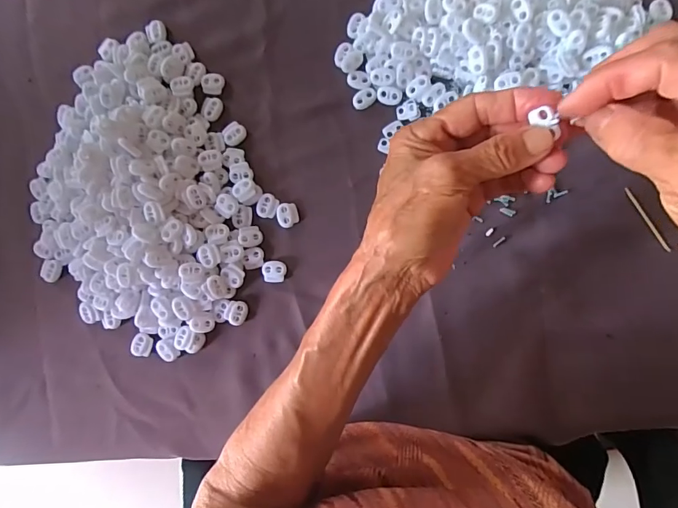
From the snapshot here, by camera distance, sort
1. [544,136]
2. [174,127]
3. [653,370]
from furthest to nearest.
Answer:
1. [174,127]
2. [653,370]
3. [544,136]

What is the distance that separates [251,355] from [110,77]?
0.957ft

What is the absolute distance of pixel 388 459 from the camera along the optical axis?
1.124ft

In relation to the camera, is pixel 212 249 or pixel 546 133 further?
pixel 212 249

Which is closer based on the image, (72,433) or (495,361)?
(495,361)

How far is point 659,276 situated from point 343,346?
0.873 feet

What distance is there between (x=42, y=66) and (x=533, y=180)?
0.48m

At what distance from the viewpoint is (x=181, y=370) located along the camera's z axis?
1.315 ft

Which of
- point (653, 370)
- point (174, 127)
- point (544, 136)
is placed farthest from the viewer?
point (174, 127)

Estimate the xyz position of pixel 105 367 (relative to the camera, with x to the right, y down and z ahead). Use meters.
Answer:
(-0.226, 0.109, 0.412)

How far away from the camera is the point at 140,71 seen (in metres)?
0.40

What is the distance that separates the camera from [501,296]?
37.0 cm

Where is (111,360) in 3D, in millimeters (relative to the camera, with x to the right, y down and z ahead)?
(-219, 103, 411)

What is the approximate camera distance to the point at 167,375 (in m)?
0.40

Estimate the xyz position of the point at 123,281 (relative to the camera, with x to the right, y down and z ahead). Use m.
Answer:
(-0.194, 0.025, 0.385)

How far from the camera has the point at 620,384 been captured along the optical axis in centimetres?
35.1

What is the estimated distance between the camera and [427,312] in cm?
37.7

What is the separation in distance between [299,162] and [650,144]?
27.0 centimetres

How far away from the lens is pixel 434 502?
0.28 metres

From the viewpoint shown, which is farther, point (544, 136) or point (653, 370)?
point (653, 370)

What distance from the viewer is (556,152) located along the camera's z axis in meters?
0.22

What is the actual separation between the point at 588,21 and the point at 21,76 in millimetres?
528

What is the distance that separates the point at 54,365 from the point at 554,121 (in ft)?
1.57
